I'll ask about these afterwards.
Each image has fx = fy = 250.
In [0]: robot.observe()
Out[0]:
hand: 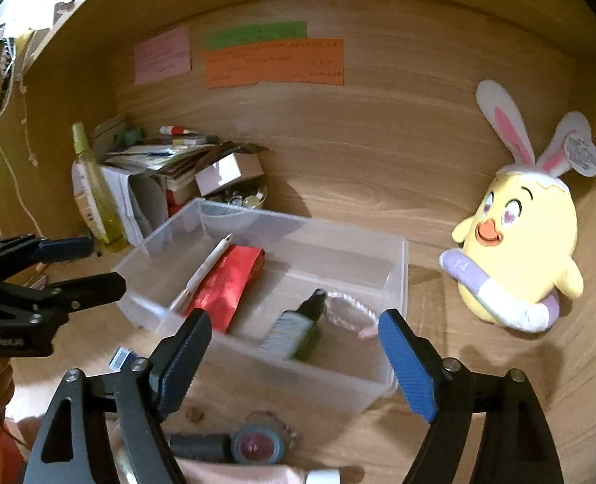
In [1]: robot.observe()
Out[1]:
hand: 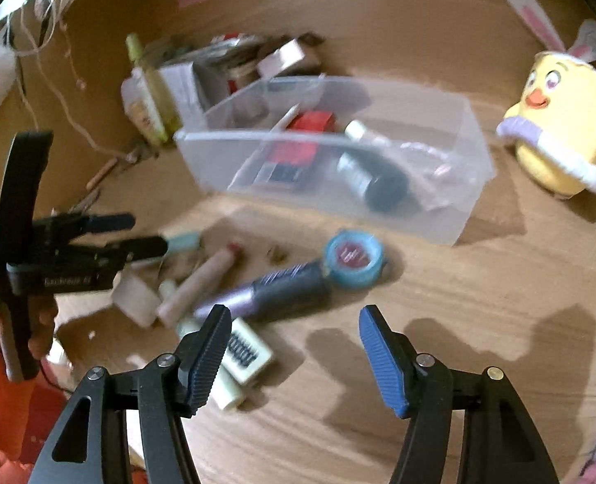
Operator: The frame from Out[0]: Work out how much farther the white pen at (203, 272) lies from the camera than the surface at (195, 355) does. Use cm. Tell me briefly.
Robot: I'd say 18.2 cm.
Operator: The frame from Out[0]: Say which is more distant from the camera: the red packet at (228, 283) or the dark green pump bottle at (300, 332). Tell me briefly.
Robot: The red packet is further away.
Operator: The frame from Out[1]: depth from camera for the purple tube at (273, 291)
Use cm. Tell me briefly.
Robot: 14.3 cm.
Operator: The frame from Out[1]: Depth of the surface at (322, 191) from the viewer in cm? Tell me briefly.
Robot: Its depth is about 19.4 cm.
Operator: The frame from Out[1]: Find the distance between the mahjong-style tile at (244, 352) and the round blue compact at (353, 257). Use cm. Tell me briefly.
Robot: They're about 8.9 cm apart.
